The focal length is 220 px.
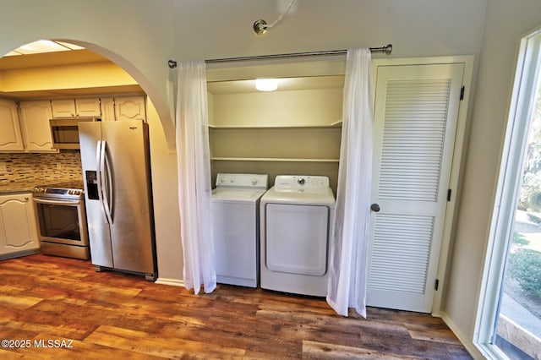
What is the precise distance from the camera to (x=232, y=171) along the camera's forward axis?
119 inches

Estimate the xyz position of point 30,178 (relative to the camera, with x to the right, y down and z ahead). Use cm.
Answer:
(-377, -2, 349)

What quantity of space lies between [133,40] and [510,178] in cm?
279

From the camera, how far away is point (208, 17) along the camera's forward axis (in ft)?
6.77

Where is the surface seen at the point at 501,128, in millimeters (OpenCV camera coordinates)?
(1516, -341, 1457)

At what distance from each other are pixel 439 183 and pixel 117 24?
2.72 m

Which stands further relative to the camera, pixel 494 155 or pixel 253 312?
pixel 253 312

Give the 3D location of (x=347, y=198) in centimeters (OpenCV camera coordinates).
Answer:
(65, 15, 187)

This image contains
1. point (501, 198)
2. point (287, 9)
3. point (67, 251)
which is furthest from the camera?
point (67, 251)

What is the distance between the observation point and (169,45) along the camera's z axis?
2.10 m

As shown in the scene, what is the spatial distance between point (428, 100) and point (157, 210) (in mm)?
2760

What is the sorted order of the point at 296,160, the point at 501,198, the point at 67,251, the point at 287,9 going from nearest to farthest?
the point at 501,198
the point at 287,9
the point at 296,160
the point at 67,251

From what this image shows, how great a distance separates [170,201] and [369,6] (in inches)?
101

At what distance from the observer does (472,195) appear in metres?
1.71

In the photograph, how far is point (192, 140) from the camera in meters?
2.11

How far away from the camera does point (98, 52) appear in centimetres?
149

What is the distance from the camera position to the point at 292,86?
2553 millimetres

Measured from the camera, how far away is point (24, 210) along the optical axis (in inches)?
118

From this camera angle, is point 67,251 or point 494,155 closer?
point 494,155

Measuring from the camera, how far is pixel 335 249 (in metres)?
2.04

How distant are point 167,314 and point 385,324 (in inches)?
76.7

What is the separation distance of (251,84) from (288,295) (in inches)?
90.5

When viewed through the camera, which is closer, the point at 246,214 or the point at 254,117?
the point at 246,214
